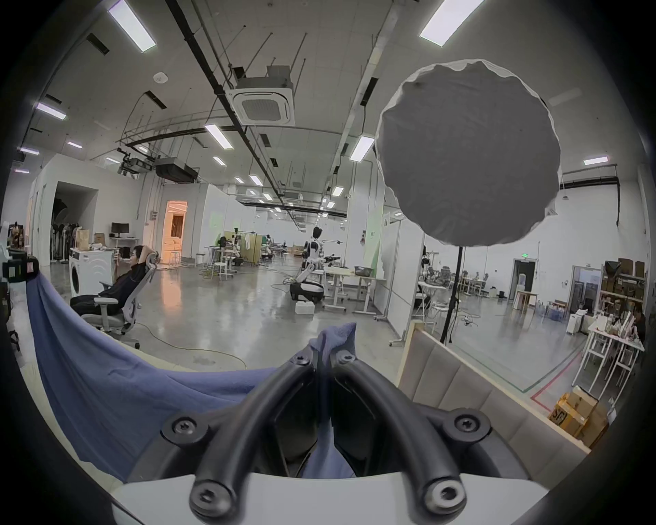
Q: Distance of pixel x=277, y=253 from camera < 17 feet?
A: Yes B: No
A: B
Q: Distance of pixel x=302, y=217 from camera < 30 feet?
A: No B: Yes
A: B
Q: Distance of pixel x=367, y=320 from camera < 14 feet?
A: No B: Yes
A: B
